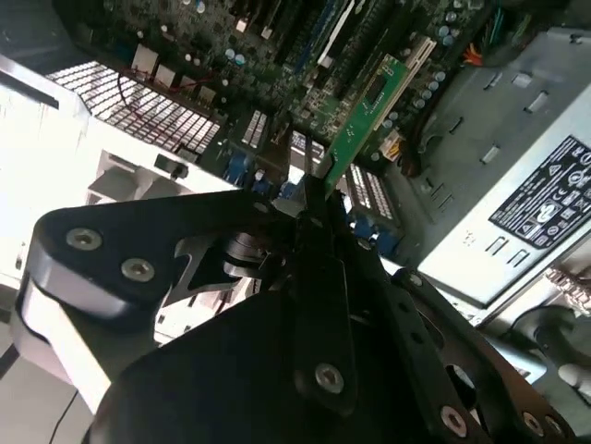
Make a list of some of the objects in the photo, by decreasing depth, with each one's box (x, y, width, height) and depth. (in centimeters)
- green computer motherboard: [76, 0, 418, 173], 26.0 cm
- silver power supply unit: [387, 29, 204, 283], 22.1 cm

